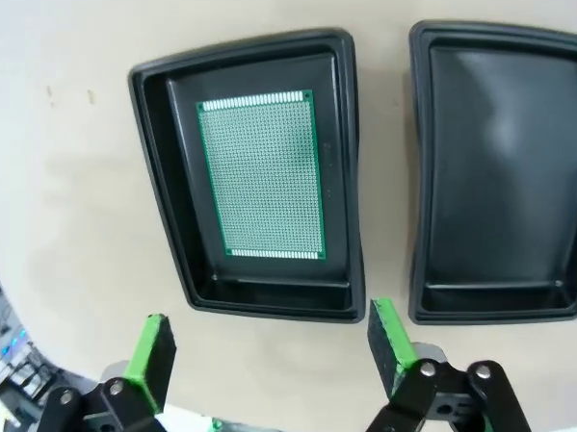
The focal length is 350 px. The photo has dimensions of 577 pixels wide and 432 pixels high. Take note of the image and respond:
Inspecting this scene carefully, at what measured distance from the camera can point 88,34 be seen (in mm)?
218

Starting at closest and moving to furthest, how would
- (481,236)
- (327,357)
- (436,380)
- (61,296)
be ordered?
(436,380) → (481,236) → (327,357) → (61,296)

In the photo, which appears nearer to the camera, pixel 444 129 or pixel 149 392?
pixel 149 392

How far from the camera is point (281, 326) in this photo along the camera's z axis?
0.295 metres

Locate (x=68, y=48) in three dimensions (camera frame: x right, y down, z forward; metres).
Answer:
(-0.183, -0.141, 0.227)

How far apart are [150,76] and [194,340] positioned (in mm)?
258

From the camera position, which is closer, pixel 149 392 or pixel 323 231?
pixel 149 392

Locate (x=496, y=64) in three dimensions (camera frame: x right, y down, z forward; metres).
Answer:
(0.122, -0.089, 0.166)

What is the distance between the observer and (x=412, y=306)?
0.705ft

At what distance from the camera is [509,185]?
0.194 metres

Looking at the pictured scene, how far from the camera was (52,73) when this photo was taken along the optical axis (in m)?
0.241

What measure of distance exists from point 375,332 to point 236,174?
152 millimetres

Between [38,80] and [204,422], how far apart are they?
2.238 ft

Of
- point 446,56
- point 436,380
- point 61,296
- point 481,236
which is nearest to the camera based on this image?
point 436,380

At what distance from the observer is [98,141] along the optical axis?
25.9 centimetres

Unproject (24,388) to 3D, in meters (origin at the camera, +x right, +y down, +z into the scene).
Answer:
(-2.422, 1.561, 2.249)

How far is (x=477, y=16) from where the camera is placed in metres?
0.158

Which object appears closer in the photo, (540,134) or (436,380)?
(436,380)

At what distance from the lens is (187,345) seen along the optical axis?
13.54 inches

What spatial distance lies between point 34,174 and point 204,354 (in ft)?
0.874

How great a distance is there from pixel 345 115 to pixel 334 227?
0.277 feet

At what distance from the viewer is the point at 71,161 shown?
276 mm

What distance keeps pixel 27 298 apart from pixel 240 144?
44.7 cm
